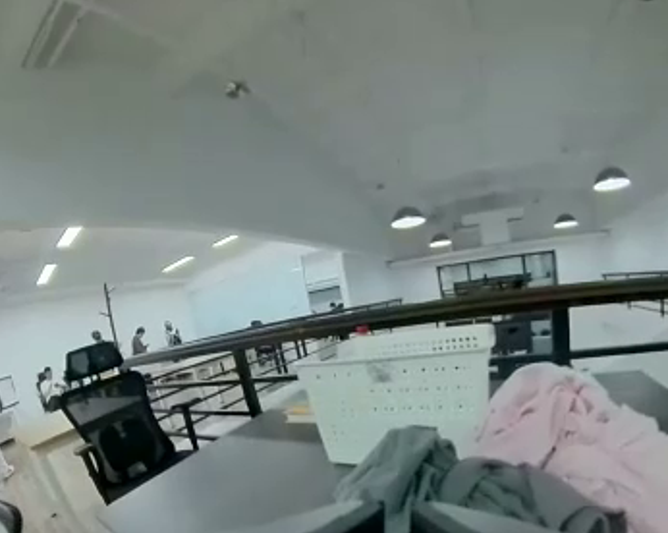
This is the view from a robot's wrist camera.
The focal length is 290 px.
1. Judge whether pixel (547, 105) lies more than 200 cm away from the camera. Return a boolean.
true
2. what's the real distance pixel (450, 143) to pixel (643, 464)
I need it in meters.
4.860 m
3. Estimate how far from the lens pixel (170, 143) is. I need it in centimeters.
281.6 cm
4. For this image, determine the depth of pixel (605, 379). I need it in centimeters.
53.7 cm
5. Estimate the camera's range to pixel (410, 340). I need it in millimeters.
650 mm
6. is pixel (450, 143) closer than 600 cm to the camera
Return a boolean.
true
